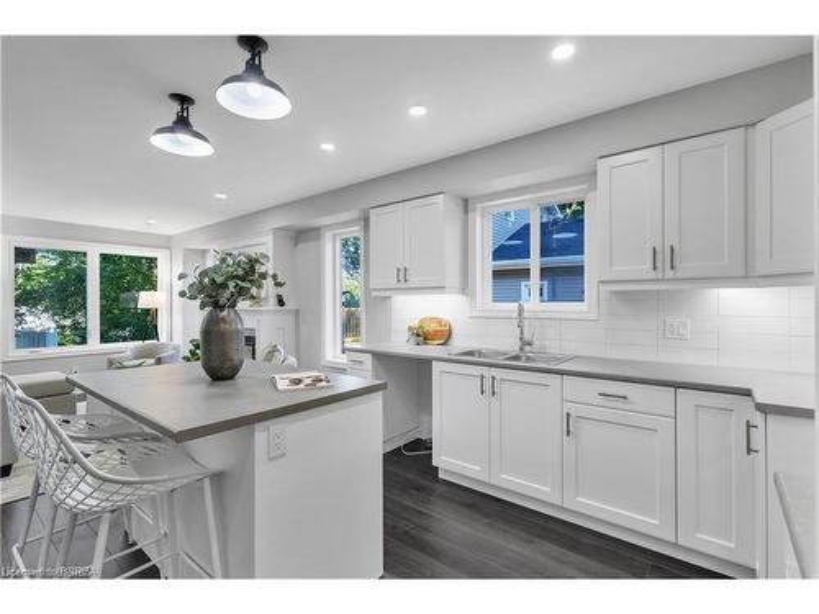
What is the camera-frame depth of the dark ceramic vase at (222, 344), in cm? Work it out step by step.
Edge pixels: (222, 308), (222, 381)
Actual size parallel to the image plane: about 33.3 cm
Apparent size = 381 - 308 = 73 px
Focal length: about 400 px
Distance from the camera = focal length * actual size / apparent size = 400 * 33.3 / 73 = 182.5 cm
